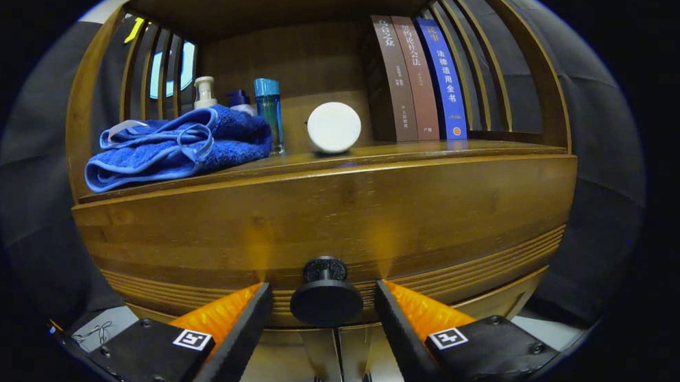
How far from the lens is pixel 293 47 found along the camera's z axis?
398 millimetres

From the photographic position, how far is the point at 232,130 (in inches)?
7.12

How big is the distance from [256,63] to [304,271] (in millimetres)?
497

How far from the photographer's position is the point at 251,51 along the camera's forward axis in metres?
0.39

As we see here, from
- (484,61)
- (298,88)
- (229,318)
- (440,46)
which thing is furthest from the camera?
(298,88)

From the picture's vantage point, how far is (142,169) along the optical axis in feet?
0.40

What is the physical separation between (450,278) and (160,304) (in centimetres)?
26.0

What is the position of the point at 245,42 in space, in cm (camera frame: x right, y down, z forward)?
(-21.3, -40.6, 38.0)

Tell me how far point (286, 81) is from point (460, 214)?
446 mm

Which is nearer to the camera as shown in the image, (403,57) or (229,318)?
(229,318)

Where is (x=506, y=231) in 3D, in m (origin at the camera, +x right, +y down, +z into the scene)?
(0.136, 0.036, 0.142)

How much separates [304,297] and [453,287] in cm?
11.8

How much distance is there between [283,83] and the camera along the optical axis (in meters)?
0.42

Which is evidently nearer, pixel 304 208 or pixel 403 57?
pixel 304 208

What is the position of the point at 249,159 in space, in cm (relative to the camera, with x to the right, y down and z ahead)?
(-8.7, -3.5, 20.5)

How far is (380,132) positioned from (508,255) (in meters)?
0.32

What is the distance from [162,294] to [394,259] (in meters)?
0.20

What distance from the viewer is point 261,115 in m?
0.31

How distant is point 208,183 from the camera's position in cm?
12.4

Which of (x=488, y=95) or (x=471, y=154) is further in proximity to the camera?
(x=488, y=95)

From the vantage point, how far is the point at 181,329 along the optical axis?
58 mm

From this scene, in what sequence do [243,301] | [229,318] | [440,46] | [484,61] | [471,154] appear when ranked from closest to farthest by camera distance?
1. [229,318]
2. [243,301]
3. [471,154]
4. [484,61]
5. [440,46]

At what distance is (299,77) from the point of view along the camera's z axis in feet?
1.37
